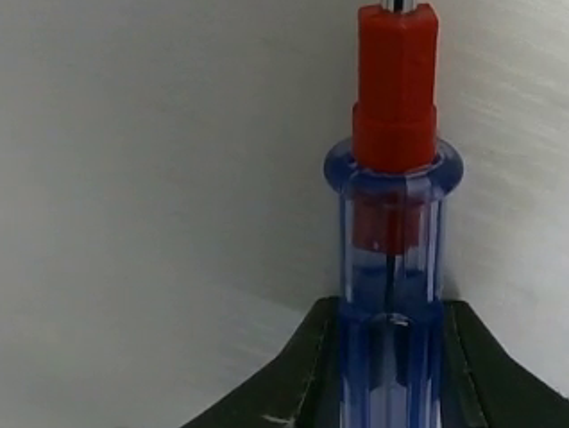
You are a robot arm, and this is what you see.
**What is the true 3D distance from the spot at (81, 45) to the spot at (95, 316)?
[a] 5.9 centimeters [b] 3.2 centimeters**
[a] 5.9 centimeters

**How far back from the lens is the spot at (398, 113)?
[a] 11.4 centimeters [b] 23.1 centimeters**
[a] 11.4 centimeters

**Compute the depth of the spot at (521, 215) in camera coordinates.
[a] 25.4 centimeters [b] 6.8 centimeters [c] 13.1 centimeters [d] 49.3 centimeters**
[c] 13.1 centimeters

